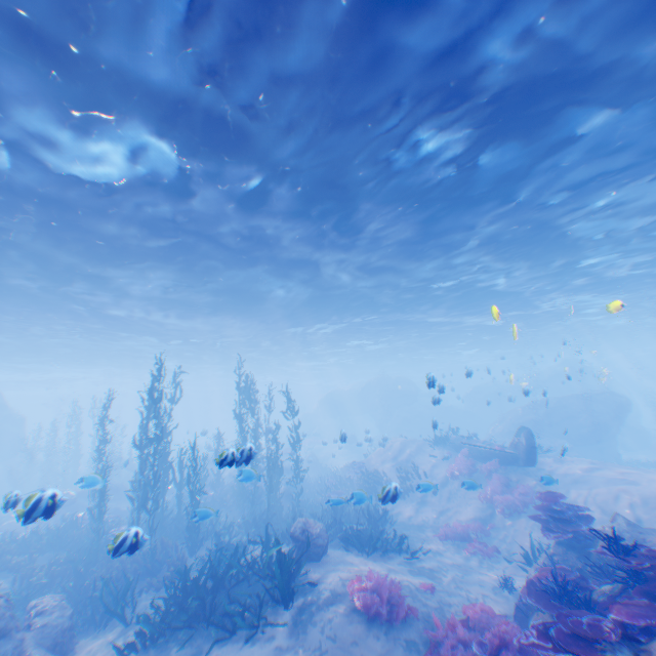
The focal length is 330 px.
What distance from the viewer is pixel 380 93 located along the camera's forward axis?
25.1 ft

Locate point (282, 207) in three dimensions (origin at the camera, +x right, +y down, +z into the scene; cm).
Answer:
(-161, -426, 1159)

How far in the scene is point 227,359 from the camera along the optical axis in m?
40.5

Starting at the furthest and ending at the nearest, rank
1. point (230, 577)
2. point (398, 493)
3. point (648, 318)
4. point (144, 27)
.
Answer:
1. point (648, 318)
2. point (230, 577)
3. point (398, 493)
4. point (144, 27)

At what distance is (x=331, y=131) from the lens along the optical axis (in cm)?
859

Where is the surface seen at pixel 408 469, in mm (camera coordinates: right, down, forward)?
(4902, 8649, 19984)

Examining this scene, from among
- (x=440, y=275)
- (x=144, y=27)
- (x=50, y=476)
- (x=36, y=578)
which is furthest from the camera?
(x=50, y=476)

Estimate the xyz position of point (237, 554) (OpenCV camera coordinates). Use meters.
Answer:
(-3.02, 7.52, 10.91)

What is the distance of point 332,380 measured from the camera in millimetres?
78125

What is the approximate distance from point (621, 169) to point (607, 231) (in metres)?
5.07

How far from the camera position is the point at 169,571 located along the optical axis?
11547 millimetres

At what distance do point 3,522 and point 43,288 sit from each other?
1384cm

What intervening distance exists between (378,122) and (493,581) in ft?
46.1

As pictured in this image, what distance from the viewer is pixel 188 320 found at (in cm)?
2383

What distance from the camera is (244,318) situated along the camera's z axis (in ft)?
79.5

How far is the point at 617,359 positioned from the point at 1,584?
316 ft

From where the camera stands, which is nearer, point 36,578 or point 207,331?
point 36,578

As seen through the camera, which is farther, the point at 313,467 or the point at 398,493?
the point at 313,467

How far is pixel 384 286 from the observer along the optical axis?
19766mm

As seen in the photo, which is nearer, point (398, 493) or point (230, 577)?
point (398, 493)

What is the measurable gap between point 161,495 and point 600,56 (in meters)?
21.9

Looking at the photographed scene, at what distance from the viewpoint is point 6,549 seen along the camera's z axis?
537 inches

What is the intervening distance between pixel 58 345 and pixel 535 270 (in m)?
37.1
